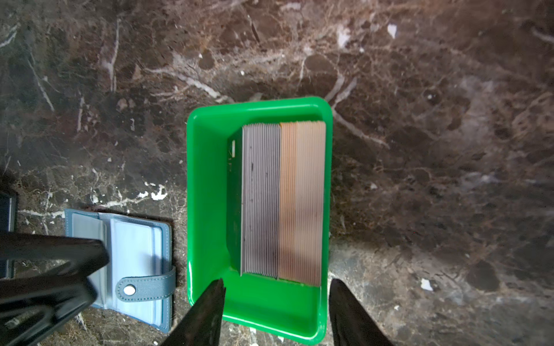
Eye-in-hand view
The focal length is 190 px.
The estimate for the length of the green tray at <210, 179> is 130 millimeters.
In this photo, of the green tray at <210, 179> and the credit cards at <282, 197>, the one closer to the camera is the credit cards.
